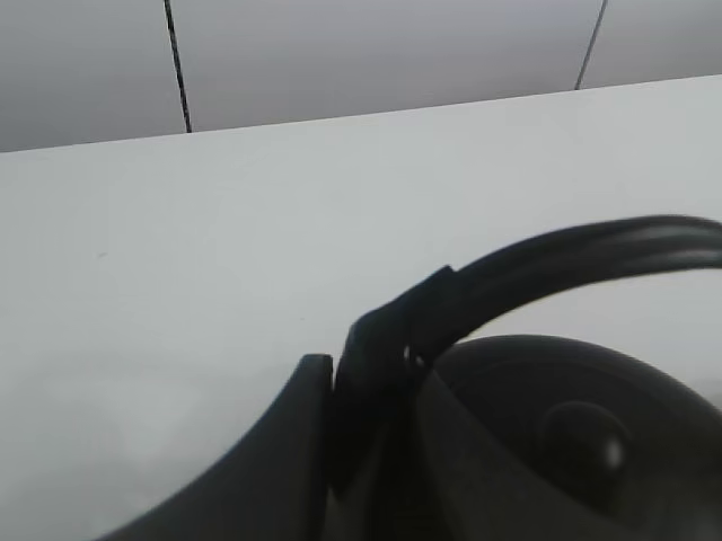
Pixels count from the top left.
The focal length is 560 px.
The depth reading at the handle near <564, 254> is 9.0 centimeters.
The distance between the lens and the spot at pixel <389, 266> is 32.2 centimeters.
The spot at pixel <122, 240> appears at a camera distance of 33.8 centimeters.
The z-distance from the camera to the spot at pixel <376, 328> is 10.0 centimeters.
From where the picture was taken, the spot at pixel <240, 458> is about 7.7 centimeters away.
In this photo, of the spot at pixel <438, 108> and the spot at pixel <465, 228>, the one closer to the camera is the spot at pixel <465, 228>.
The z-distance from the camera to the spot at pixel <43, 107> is 43.3 centimeters.
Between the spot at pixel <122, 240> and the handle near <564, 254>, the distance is 30.4 centimeters.
